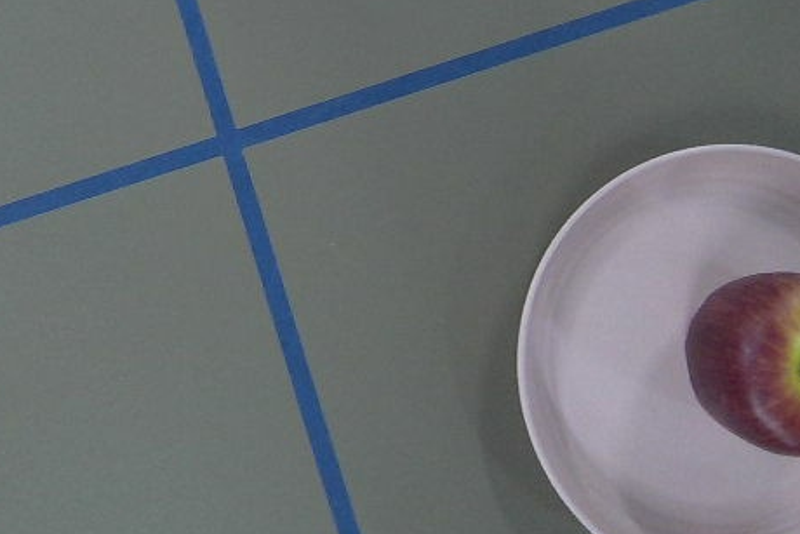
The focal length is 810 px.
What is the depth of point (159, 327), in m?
0.395
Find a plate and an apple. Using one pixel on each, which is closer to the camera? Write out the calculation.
Plate: pixel (693, 501), depth ≈ 37.8 cm
Apple: pixel (788, 353), depth ≈ 32.2 cm
Compare the depths: 32.2 < 37.8
Closer: apple
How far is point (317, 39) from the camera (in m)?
0.409
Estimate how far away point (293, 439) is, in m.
0.389
